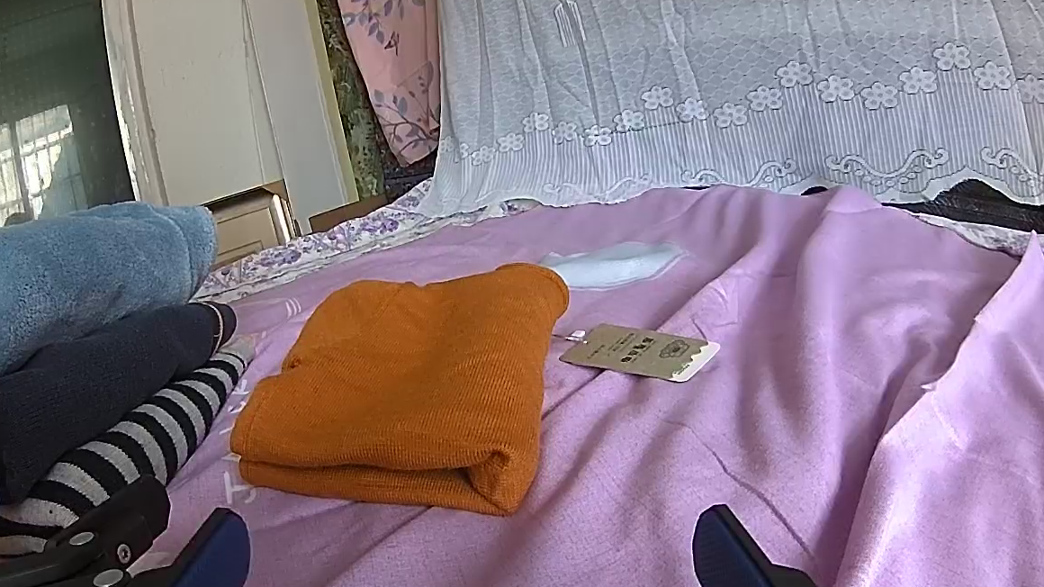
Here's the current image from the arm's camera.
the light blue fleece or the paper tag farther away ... the paper tag
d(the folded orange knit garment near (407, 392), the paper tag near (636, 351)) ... 15.2 cm
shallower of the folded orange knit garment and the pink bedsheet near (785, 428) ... the pink bedsheet
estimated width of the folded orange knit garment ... 14.6 cm
